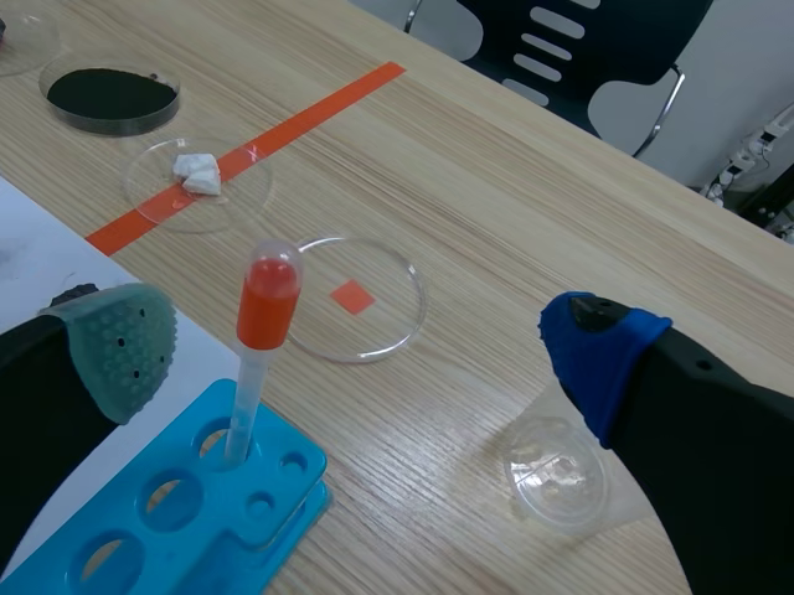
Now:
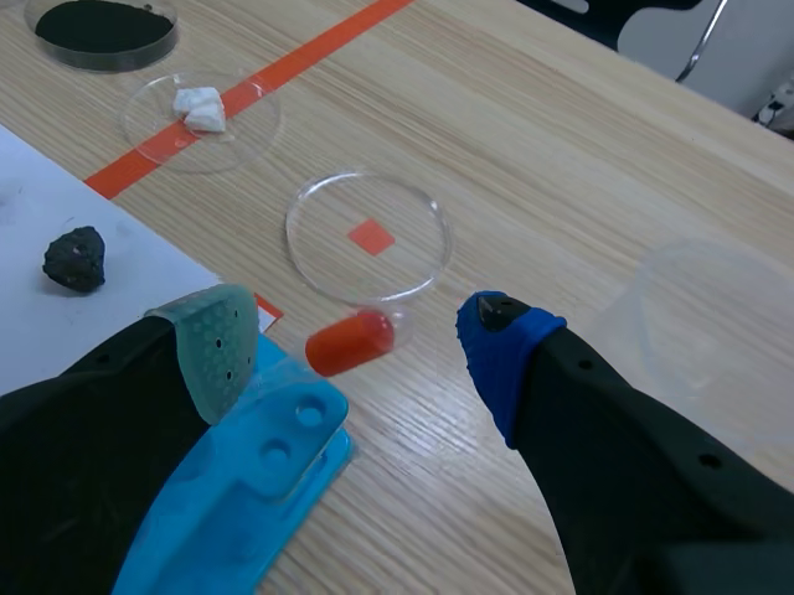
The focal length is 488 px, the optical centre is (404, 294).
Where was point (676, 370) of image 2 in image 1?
hidden
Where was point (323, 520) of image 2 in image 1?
[298, 567]
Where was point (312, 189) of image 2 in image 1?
[299, 250]
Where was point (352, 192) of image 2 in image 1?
[336, 255]
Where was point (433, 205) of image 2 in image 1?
[411, 268]
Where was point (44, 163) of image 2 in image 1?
[48, 220]
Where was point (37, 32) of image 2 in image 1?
[49, 98]
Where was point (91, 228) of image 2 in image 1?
[92, 285]
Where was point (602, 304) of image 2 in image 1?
hidden
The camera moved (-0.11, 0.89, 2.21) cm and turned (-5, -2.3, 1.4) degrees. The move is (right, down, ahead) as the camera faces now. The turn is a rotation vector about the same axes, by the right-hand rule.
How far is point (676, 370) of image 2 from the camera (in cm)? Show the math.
Same point in image 1: hidden, so can't triangulate
Depth ≈ 26.2 cm
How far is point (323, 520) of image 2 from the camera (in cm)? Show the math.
Same point in image 1: (298, 567)
Lens distortion: small
Corrected for the turn = (298, 567) rotated by (5, 2.3, -1.4) degrees = (328, 514)
Shift in y = 514 - 520 = -6 px, too small to triangulate
Depth ≈ 19.4 cm
